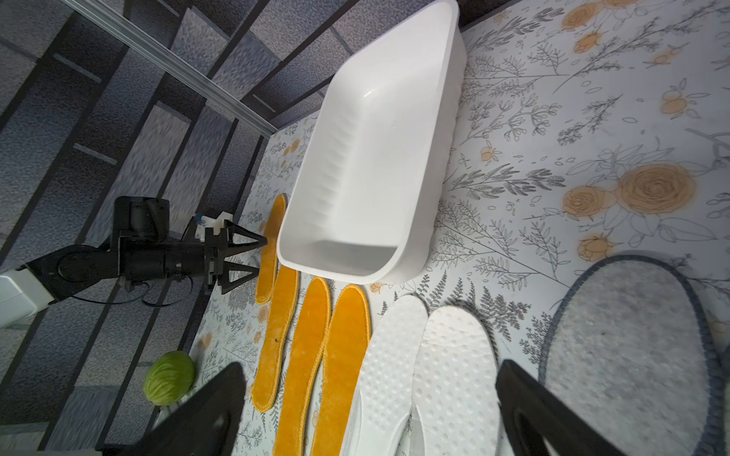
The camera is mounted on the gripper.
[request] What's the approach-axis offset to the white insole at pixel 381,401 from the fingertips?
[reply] Close to 10.0 cm.
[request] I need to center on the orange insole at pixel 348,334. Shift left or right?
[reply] From what I can see, left.
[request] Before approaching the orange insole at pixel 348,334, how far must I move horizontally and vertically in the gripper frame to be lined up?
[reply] It's 2.7 cm left and 16.8 cm down.
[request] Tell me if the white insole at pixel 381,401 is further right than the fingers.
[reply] Yes.
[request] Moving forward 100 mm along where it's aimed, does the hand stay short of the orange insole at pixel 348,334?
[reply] Yes.
